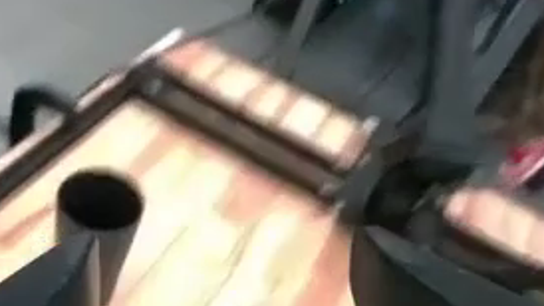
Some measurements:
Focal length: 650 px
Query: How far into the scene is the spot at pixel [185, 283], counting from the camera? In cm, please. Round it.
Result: 67 centimetres
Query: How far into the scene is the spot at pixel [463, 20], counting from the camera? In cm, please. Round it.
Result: 74 centimetres
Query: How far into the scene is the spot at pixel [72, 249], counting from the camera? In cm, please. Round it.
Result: 9 centimetres
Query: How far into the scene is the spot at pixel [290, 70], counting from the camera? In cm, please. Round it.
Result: 228 centimetres
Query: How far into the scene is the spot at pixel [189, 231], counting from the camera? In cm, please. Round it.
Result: 72 centimetres
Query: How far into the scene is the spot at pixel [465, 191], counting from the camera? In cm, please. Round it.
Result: 93 centimetres
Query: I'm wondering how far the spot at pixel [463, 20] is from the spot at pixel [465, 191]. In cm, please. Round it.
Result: 28 centimetres
